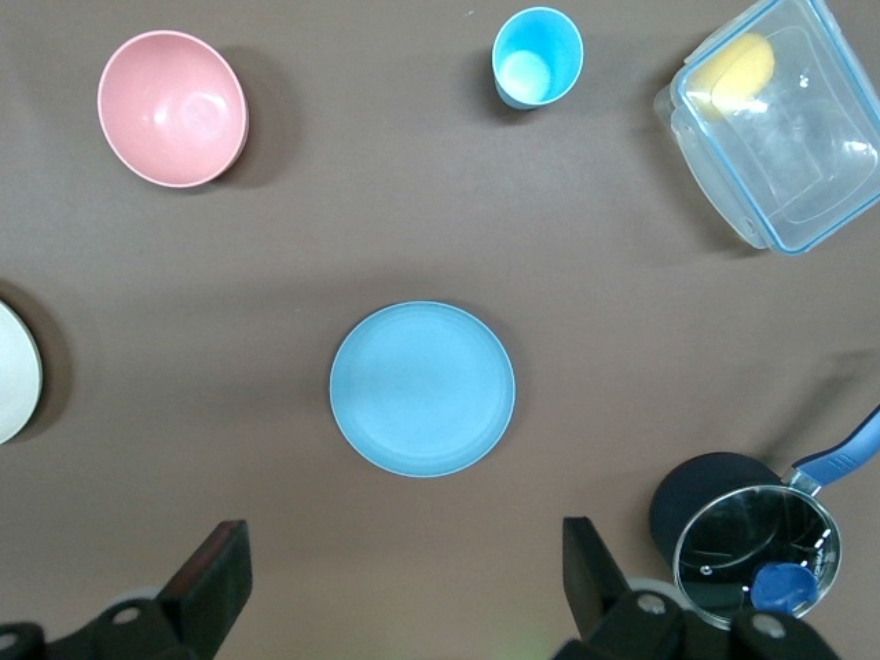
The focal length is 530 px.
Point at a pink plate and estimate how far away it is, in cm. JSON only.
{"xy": [172, 109], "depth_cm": 52.3}
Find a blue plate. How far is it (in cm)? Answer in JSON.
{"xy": [422, 391], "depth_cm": 59.5}
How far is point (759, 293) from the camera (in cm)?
56.9
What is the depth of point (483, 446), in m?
0.599
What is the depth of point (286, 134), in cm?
54.0
